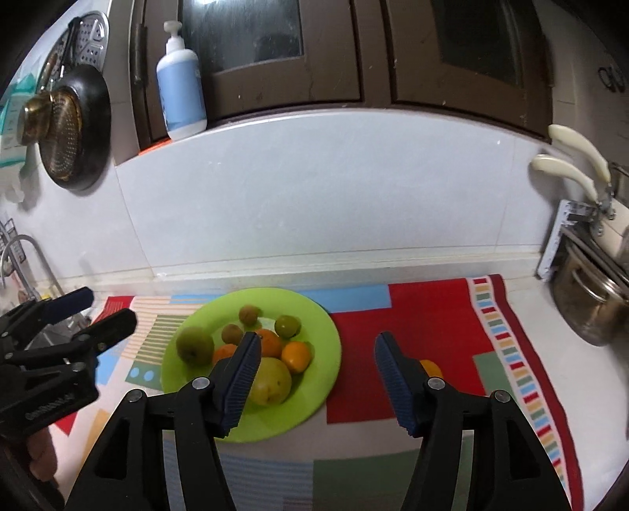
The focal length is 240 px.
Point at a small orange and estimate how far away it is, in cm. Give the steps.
Pixel: (295, 353)
Edges: (287, 343), (306, 368)
Size in pixels = √((306 − 287)² + (368 − 343)²) = 31 px
True size ≈ 3.2 cm
Distance = focal length × true size ÷ size in pixels = 240 × 3.2 ÷ 31 = 24.8 cm
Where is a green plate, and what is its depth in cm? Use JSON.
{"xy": [260, 423], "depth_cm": 19.0}
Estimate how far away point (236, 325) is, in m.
0.31
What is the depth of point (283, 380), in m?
0.20
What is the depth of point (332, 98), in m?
0.27
